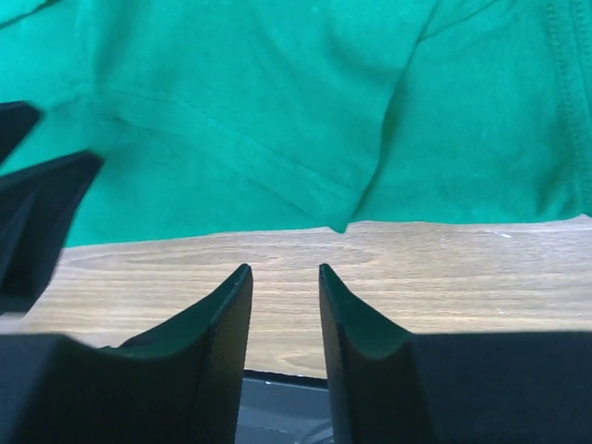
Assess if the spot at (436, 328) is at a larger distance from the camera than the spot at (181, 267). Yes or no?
No
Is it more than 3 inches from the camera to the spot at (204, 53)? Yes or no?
Yes
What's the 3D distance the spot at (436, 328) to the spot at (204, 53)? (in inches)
Just about 8.3 inches.
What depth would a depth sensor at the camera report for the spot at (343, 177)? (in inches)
I'd estimate 7.8 inches.
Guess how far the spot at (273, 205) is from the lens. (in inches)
Somewhere near 8.7 inches.
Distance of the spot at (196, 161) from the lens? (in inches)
It's about 8.8 inches away.
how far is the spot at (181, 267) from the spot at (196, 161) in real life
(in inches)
3.8 inches
